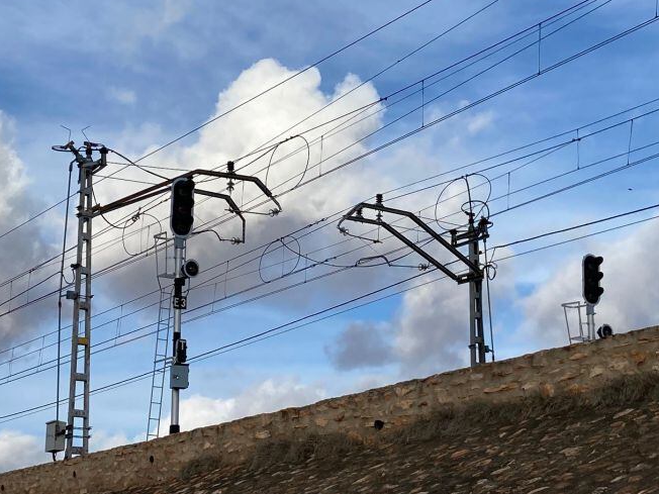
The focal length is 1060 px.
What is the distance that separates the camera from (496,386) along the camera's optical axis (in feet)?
51.4

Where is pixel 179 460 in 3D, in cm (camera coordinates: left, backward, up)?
(286, -1997, -407)

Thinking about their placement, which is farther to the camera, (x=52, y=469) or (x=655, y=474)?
(x=52, y=469)

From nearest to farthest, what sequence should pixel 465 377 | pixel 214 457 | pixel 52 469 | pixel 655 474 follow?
pixel 655 474, pixel 465 377, pixel 214 457, pixel 52 469

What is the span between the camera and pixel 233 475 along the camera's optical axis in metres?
18.2

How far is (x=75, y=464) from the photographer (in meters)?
22.5

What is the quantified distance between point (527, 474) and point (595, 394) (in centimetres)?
221

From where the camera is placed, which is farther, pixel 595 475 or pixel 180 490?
pixel 180 490

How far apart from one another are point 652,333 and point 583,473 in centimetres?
286

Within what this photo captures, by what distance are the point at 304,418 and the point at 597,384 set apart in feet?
18.2

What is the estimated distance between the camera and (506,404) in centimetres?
1541

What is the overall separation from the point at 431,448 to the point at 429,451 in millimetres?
121

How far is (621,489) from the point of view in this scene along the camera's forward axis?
1096 cm

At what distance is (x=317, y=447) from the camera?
17.4 m

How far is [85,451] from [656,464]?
53.4ft

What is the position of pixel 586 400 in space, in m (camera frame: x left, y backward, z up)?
(-3.43, -14.32, -2.06)

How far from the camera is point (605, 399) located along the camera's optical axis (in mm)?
14031

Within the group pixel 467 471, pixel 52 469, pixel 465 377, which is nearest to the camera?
pixel 467 471

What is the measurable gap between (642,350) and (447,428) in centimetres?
313

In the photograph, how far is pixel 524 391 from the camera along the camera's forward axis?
15.3m

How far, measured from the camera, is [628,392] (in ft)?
45.3

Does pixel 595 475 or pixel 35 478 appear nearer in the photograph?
pixel 595 475

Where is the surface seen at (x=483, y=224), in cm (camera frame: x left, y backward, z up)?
(-418, -2908, 60)
